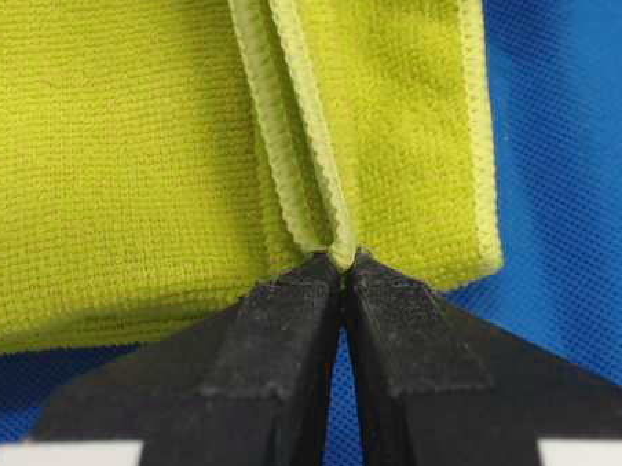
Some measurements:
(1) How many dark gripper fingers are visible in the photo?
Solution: Two fingers
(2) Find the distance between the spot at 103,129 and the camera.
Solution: 17.7 centimeters
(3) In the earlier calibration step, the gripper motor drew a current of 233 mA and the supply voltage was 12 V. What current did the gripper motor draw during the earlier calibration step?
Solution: 233 mA
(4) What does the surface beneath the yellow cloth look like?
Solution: It is a blue surface with a fine, fabric-like texture.
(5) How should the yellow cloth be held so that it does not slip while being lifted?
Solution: Pinch the fabric firmly
